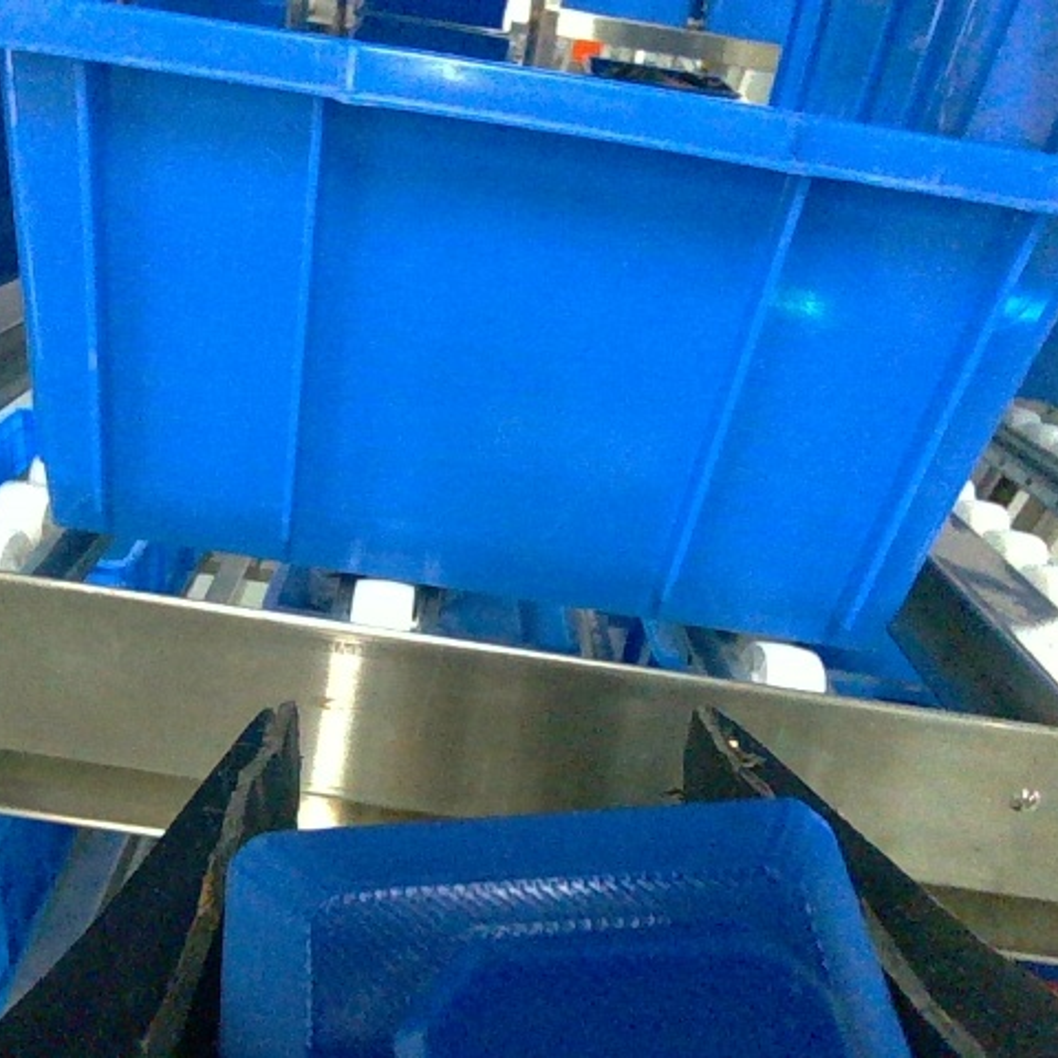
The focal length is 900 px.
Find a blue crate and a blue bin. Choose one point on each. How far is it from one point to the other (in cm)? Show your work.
Blue crate: at (653, 931), depth ≈ 5.9 cm
Blue bin: at (497, 329), depth ≈ 26.3 cm
Difference across the image ≈ 9.1 cm
Depth difference = 26.3 − 5.9 = 20.4 cm
Distance = √(difference across the image² + depth difference²) = √(9.1² + 20.4²) = 22.3 cm
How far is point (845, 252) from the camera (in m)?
0.248
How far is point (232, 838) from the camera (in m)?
0.072
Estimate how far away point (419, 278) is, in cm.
25.7
